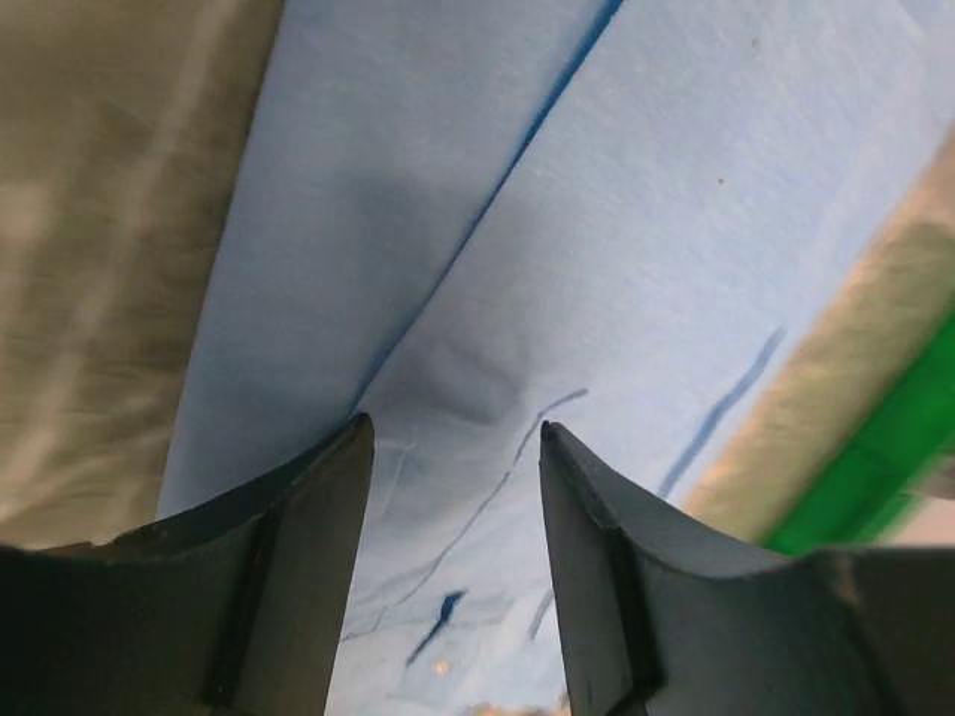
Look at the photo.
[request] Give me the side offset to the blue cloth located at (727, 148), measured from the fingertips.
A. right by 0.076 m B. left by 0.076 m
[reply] A.
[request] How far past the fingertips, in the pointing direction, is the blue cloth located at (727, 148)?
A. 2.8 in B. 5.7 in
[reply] A.
